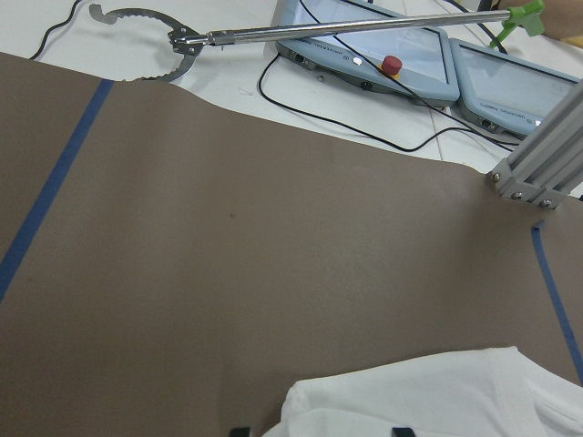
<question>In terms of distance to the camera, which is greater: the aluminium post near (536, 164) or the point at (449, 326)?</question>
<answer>I'd go with the aluminium post near (536, 164).</answer>
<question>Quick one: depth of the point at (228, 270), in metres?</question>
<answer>Estimated at 0.282 metres.</answer>
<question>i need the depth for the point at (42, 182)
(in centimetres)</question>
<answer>That's 28.2 centimetres.</answer>
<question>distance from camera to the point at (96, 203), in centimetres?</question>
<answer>28.4 centimetres from the camera.</answer>
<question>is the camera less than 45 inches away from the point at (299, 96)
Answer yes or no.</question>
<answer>Yes</answer>
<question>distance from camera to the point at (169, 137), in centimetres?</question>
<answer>Approximately 33.7 centimetres.</answer>
